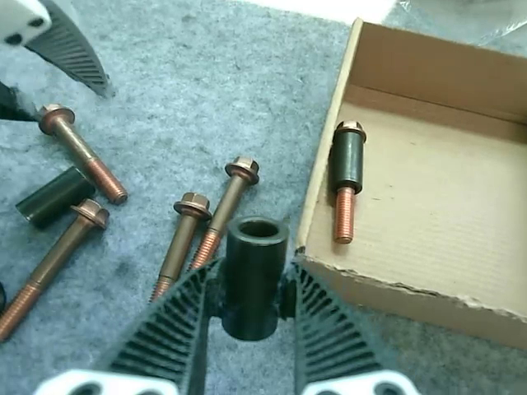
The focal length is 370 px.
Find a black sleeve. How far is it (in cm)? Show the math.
Position in the image: (256, 267)
Endpoints: (242, 340), (259, 216)
Apparent span = sqrt((259 - 242)^2 + (340 - 216)^2) = 125 px
True span ≈ 3.9 cm
Distance from the camera = focal length * true span / apparent span = 370 * 3.9 / 125 = 11.5 cm
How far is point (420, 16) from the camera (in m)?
0.307
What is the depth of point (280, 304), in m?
0.118
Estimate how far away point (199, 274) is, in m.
0.114
